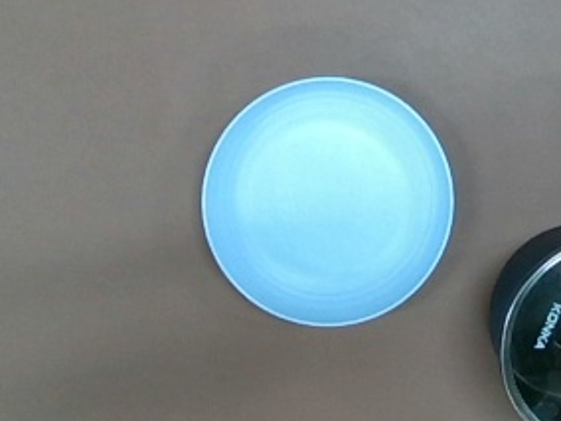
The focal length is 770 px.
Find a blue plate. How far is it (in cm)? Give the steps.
Pixel: (328, 182)
Opposite edges: (202, 201), (453, 201)
Size in the image = 453 - 202 = 251 px
True size ~ 20.3 cm
Distance = focal length * true size / size in the image = 770 * 20.3 / 251 = 62.3 cm
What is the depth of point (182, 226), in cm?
64.5
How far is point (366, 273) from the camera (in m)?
0.640
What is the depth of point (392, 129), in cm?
62.1
